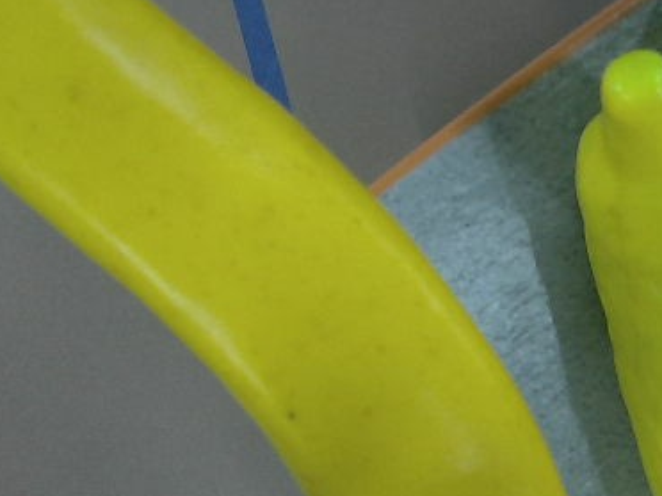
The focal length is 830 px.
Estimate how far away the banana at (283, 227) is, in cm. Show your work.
Physical span ≈ 3.5 cm
Edge pixels: (167, 324), (350, 173)
Span in the image = √((350 − 167)² + (324 − 173)²) = 237 px
Distance = focal length × physical span ÷ span in the image = 830 × 3.5 ÷ 237 = 12.3 cm
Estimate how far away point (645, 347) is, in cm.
20.4
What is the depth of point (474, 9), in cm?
27.3
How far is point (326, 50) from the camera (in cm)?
28.0
